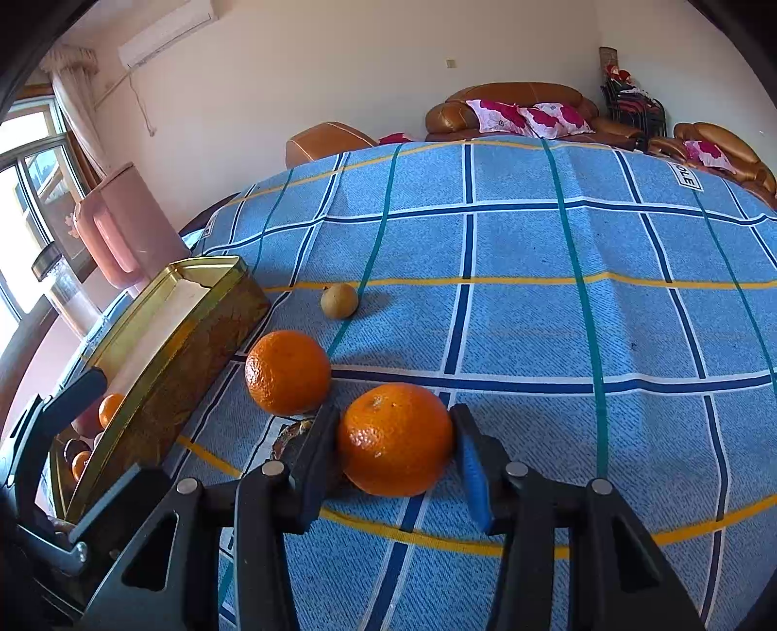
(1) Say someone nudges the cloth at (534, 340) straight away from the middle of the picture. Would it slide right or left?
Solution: right
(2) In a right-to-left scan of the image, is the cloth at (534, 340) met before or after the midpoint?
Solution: before
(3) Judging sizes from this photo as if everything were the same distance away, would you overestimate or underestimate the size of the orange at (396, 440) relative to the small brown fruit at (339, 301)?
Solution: overestimate
